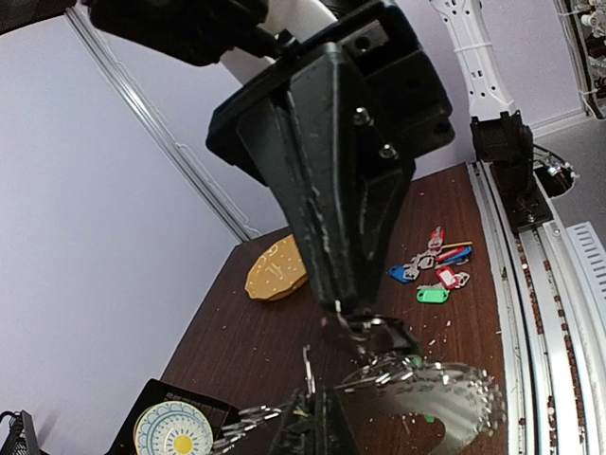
**the camera and the spot at pixel [466, 341] more than 8 inches apart?**
Yes

**How far is the spot at pixel [204, 238] located from the spot at pixel [138, 391]?**
18.4 inches

**If you stretched a string from the spot at pixel [71, 160] straight to the spot at pixel [148, 393], how long would it be?**
22.1 inches

**Which is at a greater distance from the camera, the spot at pixel [204, 238] or the spot at pixel [86, 131]?**
The spot at pixel [204, 238]

**How far away does the spot at pixel [71, 160] sit from the point where this was shot?**
23.7 inches

**Give me the depth of the spot at pixel [148, 393].**
20.2 inches

**Need depth of the spot at pixel [138, 391] from the camera.**
23.4 inches

**Compute the depth of the spot at pixel [156, 42] in camera coordinates.**
3.0 inches

